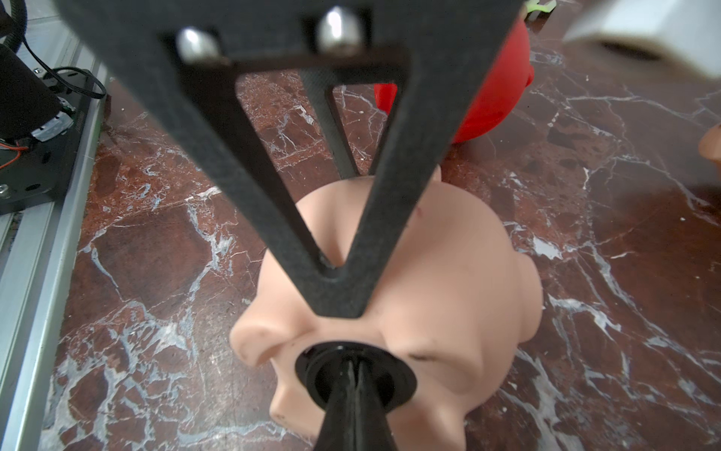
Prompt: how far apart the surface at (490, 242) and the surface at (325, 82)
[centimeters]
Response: 10.3cm.

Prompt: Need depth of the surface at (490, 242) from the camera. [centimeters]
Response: 8.8cm.

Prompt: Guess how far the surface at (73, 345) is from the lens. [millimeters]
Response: 161mm.

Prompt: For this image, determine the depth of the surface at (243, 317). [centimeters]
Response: 7.6cm.

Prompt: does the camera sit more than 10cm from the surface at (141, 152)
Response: Yes.

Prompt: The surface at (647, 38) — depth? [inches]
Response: 2.4in.

